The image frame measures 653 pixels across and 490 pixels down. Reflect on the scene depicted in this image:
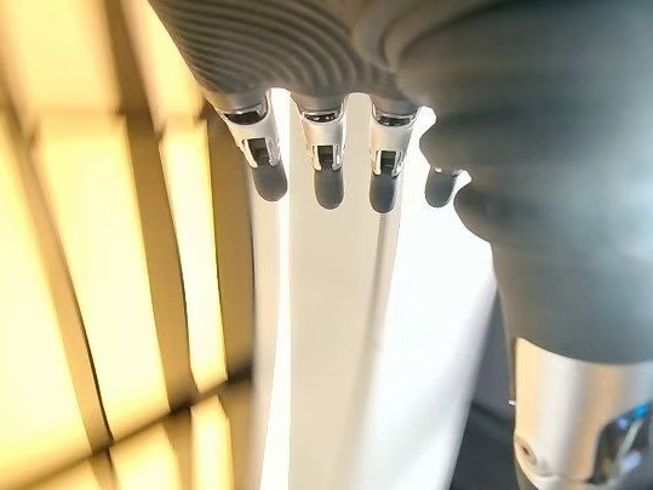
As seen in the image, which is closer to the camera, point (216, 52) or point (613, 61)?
point (613, 61)

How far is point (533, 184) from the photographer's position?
0.190ft

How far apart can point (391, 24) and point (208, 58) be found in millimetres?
52

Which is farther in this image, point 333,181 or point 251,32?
point 333,181

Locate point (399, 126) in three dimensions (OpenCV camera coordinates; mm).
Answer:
(28, -44, 148)

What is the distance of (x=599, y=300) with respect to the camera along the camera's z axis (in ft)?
0.200

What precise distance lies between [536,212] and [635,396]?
4.3cm

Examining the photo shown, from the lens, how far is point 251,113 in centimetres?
12.8

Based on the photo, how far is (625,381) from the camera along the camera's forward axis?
66 mm

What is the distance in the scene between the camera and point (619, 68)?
1.89 inches

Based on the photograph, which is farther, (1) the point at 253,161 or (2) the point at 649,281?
(1) the point at 253,161

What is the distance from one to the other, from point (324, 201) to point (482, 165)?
0.128 meters

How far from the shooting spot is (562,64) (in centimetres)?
5.1

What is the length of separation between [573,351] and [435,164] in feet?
0.146

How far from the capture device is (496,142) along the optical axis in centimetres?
6.0

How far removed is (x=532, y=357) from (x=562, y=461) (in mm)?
28

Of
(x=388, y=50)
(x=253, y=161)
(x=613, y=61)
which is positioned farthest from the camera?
(x=253, y=161)

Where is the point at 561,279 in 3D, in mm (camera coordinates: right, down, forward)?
(40, 6, 63)

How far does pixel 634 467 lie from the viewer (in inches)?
3.21

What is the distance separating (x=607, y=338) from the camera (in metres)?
0.064

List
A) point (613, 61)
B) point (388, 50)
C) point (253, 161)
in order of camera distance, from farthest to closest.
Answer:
point (253, 161)
point (388, 50)
point (613, 61)

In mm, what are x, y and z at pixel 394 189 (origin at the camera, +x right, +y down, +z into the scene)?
(32, -25, 179)
